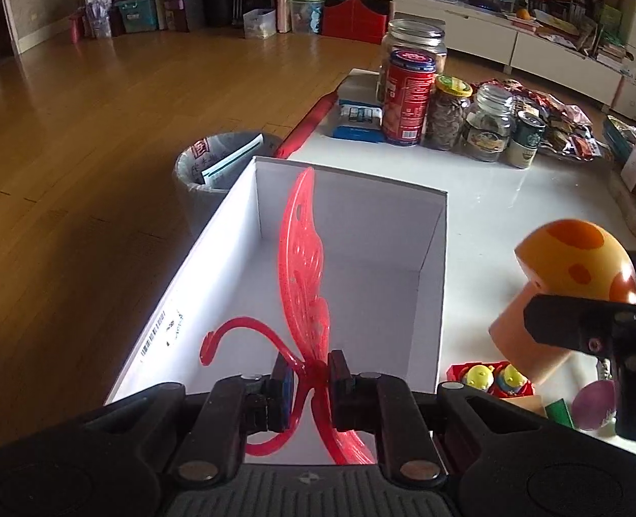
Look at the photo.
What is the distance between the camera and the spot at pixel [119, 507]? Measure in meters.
The spot at pixel [119, 507] sits 0.044 metres from the camera.
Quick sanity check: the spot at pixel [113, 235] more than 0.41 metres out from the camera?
Yep
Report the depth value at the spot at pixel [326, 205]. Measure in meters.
Judging by eye, the spot at pixel [326, 205] is 0.383 metres from the camera.
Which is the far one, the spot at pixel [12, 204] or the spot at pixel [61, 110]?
Of the spot at pixel [12, 204] and the spot at pixel [61, 110], the one farther from the camera is the spot at pixel [61, 110].
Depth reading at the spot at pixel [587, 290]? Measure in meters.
Judging by eye, the spot at pixel [587, 290] is 0.108 metres from the camera.
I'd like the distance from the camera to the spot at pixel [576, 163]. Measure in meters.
Looking through the camera, the spot at pixel [576, 163] is about 0.628 metres away.
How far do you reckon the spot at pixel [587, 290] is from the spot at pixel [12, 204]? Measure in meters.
Straight-line distance, the spot at pixel [587, 290] to the spot at pixel [12, 204]: 1.393 metres.
